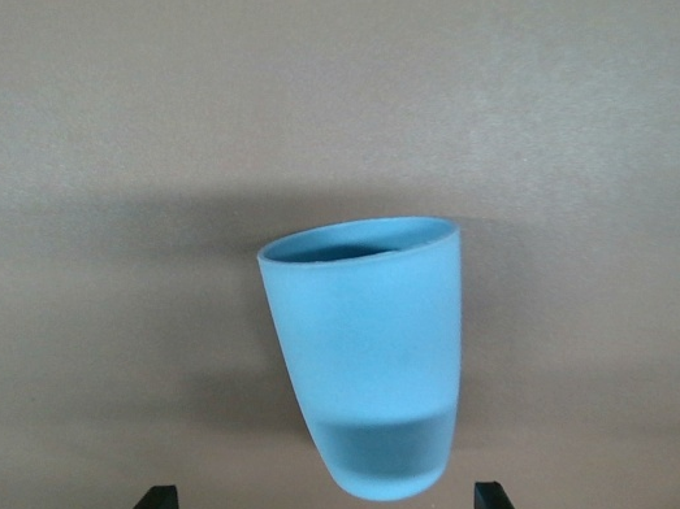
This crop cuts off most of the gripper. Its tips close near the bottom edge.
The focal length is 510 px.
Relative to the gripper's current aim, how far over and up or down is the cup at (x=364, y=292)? right: 1.2 cm, up: 6.5 cm
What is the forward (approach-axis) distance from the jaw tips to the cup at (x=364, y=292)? 0.6 cm
